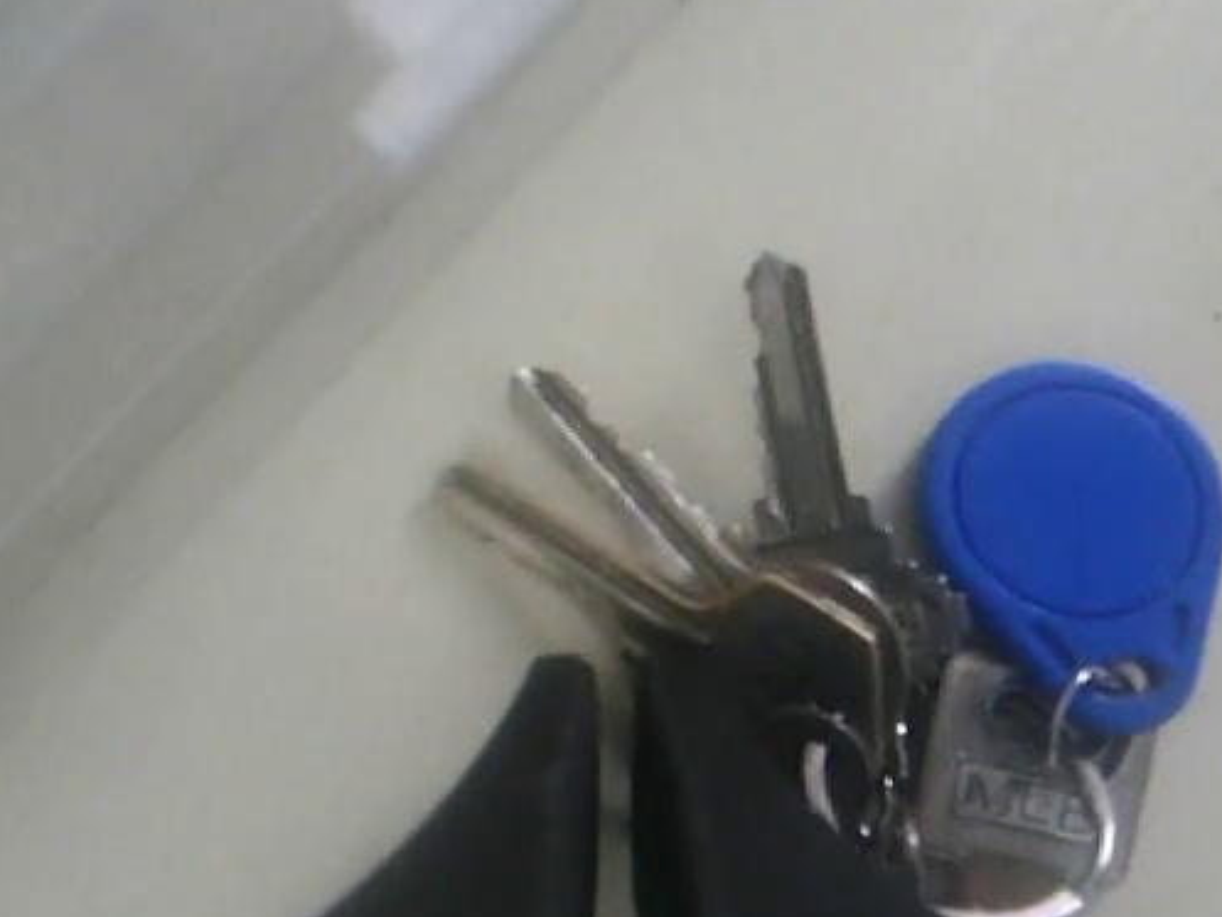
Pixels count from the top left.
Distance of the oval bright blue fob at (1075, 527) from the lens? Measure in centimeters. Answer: 12.0
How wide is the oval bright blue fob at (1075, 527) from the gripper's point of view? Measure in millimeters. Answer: 29
